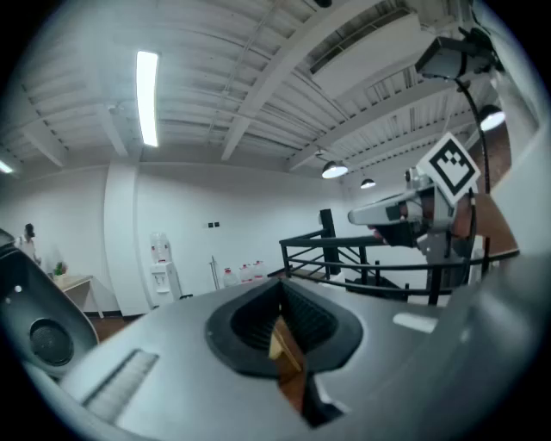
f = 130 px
**camera to point [285, 190] distance pls
Round it. Reply in plain English.**
The estimated depth of point [285, 190] from the camera is 10 feet.

**camera to point [368, 176] distance pls
Round it. Reply in plain English.**
The estimated depth of point [368, 176] from the camera is 12 feet.

**camera to point [216, 138] distance pls
Round it. Reply in plain English.**
The estimated depth of point [216, 138] from the camera is 6 feet.

**camera to point [368, 140] distance pls
Round it. Reply in plain English.**
The estimated depth of point [368, 140] from the camera is 8 feet.

**camera to point [168, 242] distance pls
Round it. Reply in plain English.**
The estimated depth of point [168, 242] from the camera is 5 feet.

**camera to point [185, 260] distance pls
Round it. Reply in plain English.**
The estimated depth of point [185, 260] from the camera is 6 feet.

**does the camera sit more than 10 feet from point [207, 154]**
Nope.

